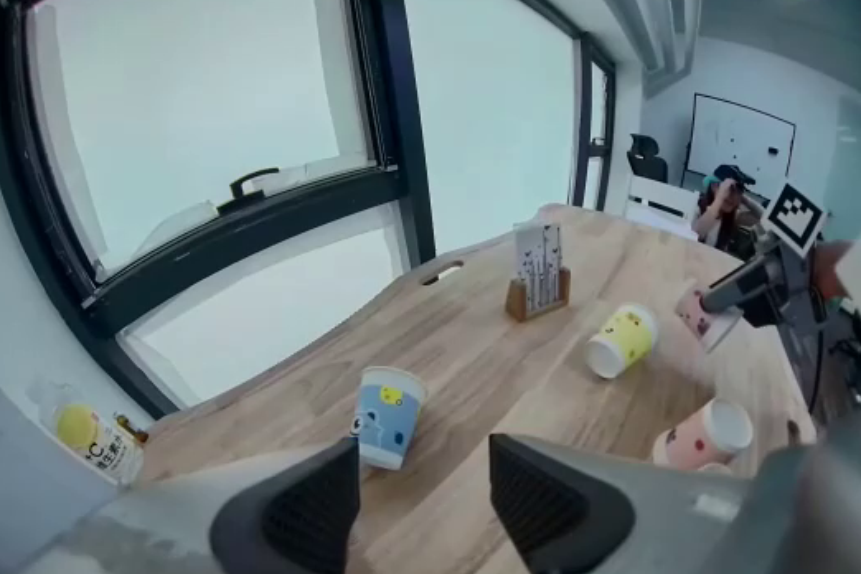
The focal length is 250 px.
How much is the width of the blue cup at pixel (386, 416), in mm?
Roughly 59 mm.

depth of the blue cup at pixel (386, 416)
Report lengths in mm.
Roughly 210 mm from the viewpoint.

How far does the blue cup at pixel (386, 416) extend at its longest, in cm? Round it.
Estimated 9 cm.

